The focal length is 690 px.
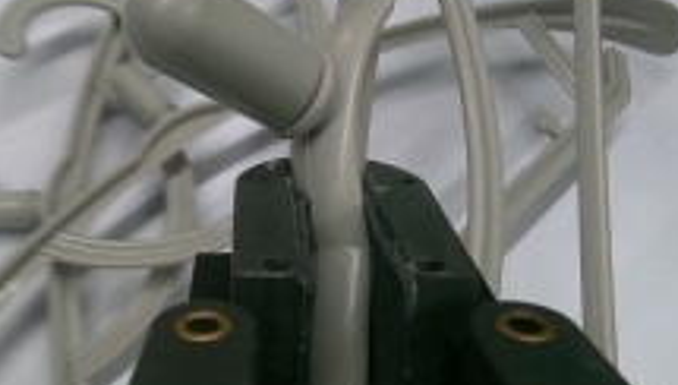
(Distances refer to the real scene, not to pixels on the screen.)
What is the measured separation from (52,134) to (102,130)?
19mm

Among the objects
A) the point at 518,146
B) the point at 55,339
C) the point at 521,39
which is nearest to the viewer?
the point at 55,339

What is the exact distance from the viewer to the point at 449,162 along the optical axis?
0.921 feet

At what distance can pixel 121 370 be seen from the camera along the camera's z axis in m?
0.208

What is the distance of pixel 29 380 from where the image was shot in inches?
7.85

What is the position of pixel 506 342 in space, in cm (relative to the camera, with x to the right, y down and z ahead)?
(1.7, 1.5, 7.3)

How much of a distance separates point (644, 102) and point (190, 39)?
11.42 inches

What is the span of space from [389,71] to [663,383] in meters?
0.156

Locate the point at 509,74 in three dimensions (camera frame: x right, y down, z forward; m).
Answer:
(0.075, -0.053, 0.314)

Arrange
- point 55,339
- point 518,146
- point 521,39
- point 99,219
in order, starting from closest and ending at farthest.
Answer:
point 55,339, point 99,219, point 518,146, point 521,39

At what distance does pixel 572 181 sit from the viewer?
11.40 inches

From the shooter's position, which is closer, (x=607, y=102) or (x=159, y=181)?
(x=159, y=181)

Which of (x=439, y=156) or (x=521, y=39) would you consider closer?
(x=439, y=156)

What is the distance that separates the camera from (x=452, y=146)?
285 millimetres

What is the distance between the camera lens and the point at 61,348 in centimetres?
19.8

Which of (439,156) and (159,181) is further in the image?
(439,156)

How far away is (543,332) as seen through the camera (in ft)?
0.251

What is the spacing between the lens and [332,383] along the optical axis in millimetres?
91

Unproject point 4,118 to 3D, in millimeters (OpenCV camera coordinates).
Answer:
(-127, -28, 245)

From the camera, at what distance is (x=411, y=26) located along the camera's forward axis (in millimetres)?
291

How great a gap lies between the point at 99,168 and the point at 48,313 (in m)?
0.060

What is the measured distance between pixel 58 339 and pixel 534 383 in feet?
0.559

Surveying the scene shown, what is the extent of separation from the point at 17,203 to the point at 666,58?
29.9 cm
